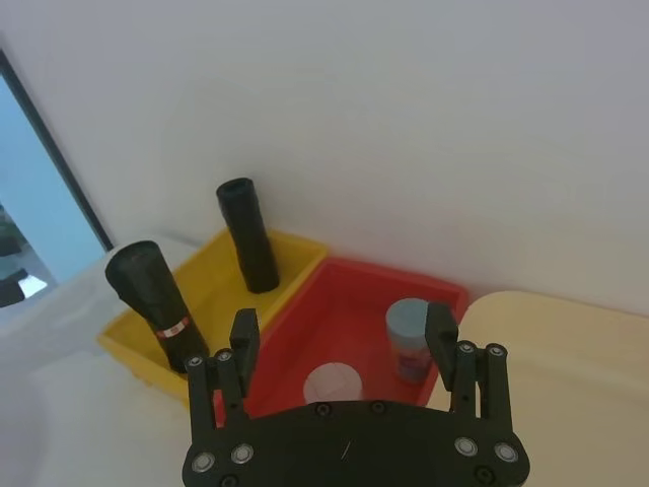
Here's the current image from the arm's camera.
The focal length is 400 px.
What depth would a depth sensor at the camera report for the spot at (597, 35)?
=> about 261 mm
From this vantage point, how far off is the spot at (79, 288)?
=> about 614 mm
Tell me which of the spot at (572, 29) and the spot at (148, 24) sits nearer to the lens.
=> the spot at (572, 29)
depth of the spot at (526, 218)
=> about 356 mm
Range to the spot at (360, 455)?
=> about 102 mm
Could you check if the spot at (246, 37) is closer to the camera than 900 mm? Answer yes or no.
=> yes
